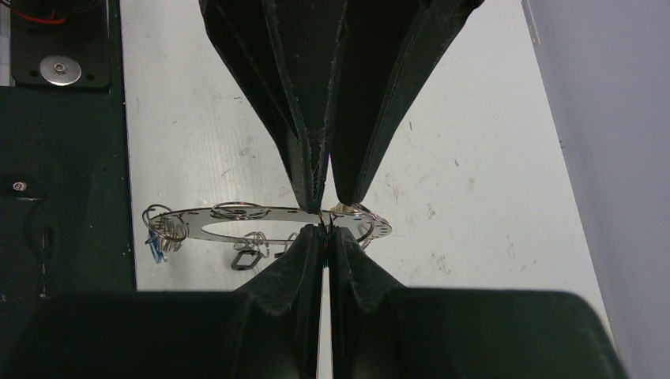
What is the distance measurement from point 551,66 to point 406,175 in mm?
477

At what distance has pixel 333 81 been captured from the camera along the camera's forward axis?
9.0 cm

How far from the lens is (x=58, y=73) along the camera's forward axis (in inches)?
11.74

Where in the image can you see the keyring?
(269, 213)

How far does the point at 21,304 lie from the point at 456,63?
60.8cm

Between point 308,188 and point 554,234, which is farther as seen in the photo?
point 554,234

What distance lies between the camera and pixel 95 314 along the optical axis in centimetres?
3.2

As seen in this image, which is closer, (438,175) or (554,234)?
(438,175)

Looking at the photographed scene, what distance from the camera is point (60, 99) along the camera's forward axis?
300mm

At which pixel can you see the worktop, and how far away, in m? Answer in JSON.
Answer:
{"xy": [473, 157], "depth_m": 0.528}

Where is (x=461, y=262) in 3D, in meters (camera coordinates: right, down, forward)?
(0.176, 0.101, 0.470)

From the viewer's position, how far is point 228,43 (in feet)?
0.367

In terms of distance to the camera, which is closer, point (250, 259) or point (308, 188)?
point (308, 188)

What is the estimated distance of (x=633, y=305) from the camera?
59.5cm

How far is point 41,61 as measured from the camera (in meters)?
0.295

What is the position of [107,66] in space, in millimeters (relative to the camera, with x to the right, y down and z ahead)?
(-212, -115, 319)

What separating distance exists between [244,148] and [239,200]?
58 mm

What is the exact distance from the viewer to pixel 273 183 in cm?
37.4

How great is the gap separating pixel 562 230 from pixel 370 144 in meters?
0.625
